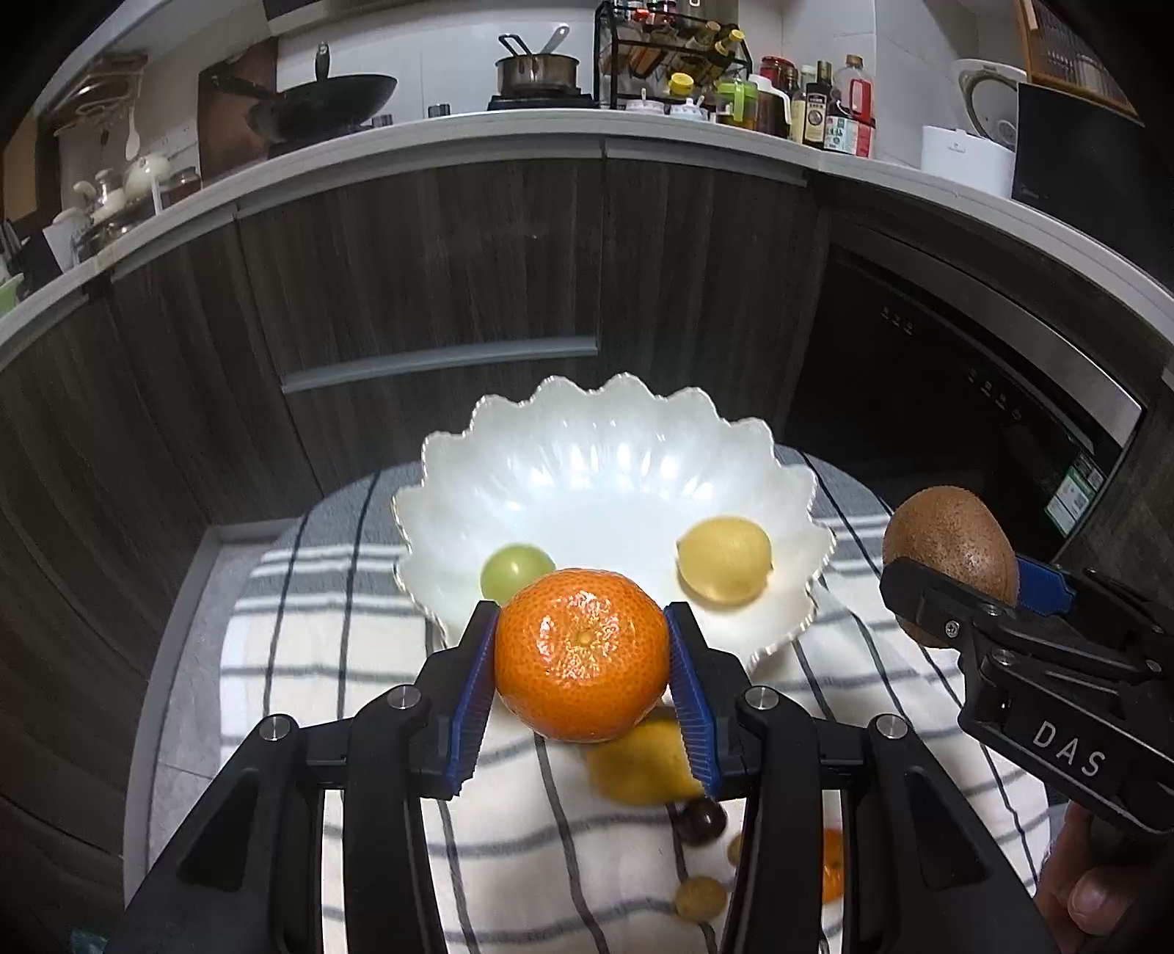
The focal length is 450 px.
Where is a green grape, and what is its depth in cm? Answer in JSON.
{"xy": [514, 569], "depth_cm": 25.5}
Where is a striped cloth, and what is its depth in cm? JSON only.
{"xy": [316, 639], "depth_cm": 26.6}
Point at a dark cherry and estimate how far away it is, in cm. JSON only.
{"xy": [701, 820], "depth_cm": 17.7}
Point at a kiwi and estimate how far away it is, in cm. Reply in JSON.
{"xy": [947, 547], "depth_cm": 11.2}
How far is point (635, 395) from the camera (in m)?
0.38
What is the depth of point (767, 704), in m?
0.07
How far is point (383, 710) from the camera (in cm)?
6.8
